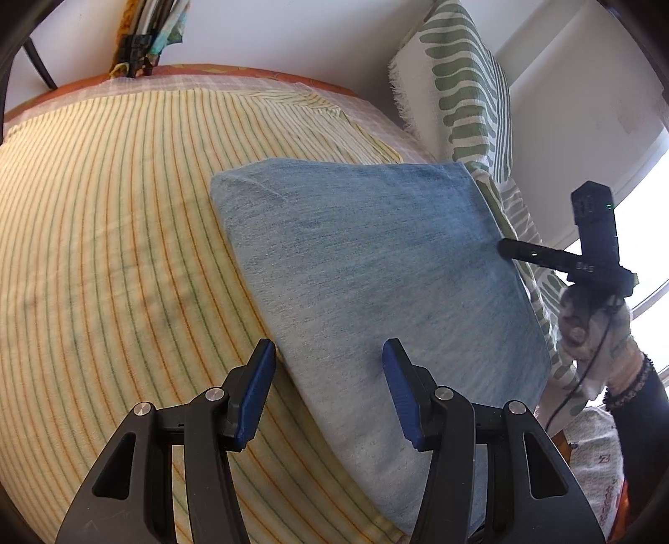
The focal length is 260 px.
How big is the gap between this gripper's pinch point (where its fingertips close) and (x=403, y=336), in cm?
4.2

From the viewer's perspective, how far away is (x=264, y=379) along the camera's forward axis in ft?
0.306

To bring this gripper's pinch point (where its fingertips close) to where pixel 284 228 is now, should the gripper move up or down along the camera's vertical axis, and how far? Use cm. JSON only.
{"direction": "up", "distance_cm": 6.0}

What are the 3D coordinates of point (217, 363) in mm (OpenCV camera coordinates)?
(-59, 44, 118)

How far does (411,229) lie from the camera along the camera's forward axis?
174mm

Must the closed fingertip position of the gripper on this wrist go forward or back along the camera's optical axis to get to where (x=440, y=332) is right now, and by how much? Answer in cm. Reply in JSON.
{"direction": "forward", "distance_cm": 2.4}

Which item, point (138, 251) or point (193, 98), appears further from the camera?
point (193, 98)

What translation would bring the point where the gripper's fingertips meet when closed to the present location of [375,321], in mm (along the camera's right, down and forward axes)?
(23, -11, 4)

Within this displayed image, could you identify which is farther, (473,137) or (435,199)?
(473,137)

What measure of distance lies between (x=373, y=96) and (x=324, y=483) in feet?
2.787

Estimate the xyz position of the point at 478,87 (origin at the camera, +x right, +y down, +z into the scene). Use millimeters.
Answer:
(340, -437, 402)

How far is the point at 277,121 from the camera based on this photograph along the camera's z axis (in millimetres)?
262

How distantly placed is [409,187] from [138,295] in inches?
7.93

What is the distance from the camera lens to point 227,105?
0.240m

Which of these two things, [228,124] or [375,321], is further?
[228,124]

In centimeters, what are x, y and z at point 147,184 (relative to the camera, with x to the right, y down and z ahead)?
(-13.5, -6.7, 14.6)

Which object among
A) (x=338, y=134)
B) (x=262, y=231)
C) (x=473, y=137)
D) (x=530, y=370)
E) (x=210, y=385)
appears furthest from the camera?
(x=473, y=137)

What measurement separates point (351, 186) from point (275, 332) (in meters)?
0.106

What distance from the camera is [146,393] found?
0.299ft

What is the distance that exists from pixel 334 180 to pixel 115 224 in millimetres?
151

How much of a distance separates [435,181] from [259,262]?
172 millimetres

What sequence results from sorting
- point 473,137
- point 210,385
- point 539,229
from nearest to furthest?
point 210,385
point 473,137
point 539,229

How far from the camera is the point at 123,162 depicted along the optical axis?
0.142 meters

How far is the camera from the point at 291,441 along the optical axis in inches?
4.46

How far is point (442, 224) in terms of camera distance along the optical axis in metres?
0.192

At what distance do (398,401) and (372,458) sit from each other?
4.4cm

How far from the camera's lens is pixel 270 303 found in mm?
121
